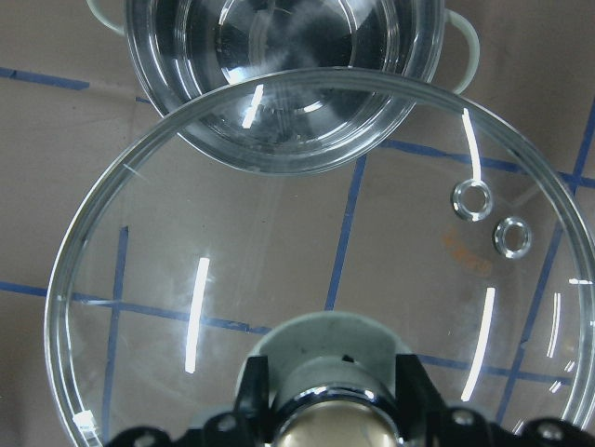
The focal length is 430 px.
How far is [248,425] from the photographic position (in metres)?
0.112

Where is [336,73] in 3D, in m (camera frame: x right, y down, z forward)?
(0.015, -0.063, 0.181)

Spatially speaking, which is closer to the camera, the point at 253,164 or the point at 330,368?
the point at 330,368

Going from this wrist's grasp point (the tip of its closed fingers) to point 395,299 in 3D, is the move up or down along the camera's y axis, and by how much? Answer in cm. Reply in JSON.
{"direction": "down", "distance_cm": 3.0}

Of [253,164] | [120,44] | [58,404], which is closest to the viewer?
[58,404]

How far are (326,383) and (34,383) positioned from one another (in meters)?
0.526

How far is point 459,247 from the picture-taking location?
48.7 centimetres

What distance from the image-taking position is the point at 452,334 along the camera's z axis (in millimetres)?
506

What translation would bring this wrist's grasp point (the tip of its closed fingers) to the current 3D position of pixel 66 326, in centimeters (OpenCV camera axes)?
(-11.4, -1.3, 2.9)

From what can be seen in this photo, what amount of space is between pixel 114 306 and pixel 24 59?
0.920 feet

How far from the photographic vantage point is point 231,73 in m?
0.422

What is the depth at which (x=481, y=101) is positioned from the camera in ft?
1.507

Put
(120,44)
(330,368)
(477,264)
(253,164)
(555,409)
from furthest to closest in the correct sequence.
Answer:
(555,409), (477,264), (120,44), (253,164), (330,368)

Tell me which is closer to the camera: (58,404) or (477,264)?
(58,404)

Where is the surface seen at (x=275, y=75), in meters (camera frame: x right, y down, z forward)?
(-0.010, -0.063, 0.184)

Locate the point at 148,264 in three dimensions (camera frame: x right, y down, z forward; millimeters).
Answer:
(-166, 44, 475)

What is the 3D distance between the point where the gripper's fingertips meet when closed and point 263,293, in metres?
0.342

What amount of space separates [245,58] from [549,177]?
1.031ft

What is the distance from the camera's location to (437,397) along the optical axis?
12.4cm

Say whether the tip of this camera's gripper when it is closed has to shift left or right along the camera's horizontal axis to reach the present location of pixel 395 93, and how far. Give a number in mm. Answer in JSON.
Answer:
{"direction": "right", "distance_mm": 29}

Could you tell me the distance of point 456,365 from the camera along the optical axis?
1.684 feet

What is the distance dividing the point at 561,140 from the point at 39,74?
56.3 cm

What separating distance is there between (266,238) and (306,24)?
0.224m

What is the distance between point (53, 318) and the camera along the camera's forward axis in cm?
18.9

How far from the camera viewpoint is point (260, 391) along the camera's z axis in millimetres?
131

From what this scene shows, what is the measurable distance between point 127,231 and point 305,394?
0.386m

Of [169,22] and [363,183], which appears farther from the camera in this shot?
[363,183]
